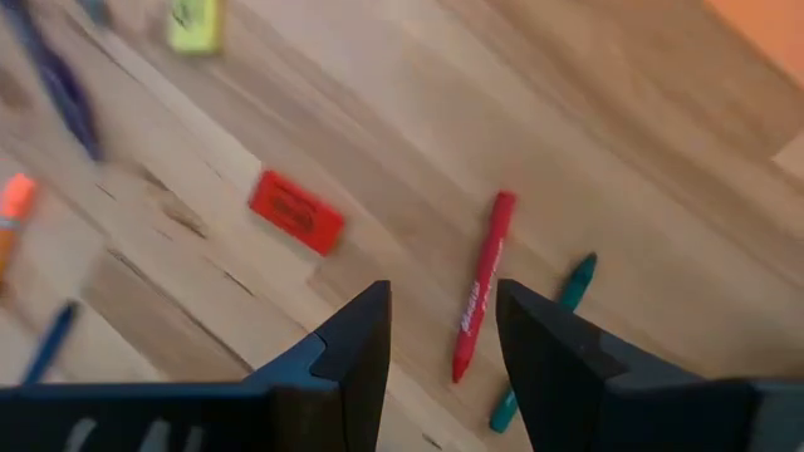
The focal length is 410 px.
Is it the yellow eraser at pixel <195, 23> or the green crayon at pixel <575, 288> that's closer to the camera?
the green crayon
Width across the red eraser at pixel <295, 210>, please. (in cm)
2.3 centimetres
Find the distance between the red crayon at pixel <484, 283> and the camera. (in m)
0.176 metres
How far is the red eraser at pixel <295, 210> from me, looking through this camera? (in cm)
19.1 centimetres
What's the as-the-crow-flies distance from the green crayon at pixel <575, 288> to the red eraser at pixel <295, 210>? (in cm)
12.7 centimetres
